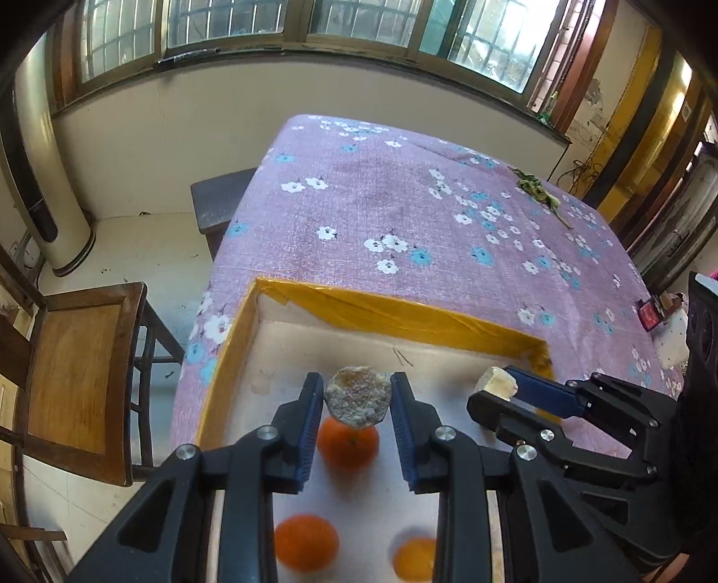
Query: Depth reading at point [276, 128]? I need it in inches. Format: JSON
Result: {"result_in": 37.6}
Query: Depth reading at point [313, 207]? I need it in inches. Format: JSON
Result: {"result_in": 10.9}
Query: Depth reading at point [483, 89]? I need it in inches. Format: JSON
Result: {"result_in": 32.6}
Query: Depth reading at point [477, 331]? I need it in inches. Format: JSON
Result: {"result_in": 7.4}
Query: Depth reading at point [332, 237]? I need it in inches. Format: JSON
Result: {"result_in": 10.2}
